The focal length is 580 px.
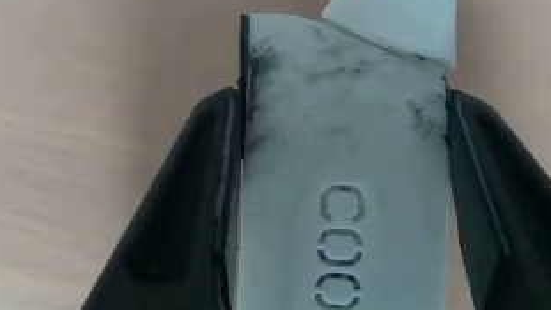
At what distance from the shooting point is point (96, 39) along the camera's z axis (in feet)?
0.59

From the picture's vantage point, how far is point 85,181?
6.87 inches

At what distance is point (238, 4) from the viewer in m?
0.18

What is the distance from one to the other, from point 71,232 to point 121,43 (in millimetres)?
59

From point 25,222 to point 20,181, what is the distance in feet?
0.04

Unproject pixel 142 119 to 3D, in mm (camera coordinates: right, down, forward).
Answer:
(-40, -11, 177)

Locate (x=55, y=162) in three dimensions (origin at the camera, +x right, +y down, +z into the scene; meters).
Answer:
(-0.065, 0.002, 0.175)

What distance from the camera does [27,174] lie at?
17.5 cm

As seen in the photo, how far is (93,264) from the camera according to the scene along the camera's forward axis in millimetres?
172

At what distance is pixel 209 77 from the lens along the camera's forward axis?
177 millimetres

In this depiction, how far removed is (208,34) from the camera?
0.18 m

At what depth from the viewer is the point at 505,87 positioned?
0.18 metres

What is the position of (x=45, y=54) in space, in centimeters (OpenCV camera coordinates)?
(-7.1, -3.1, 17.9)

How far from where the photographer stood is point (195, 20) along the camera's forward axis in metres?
0.18
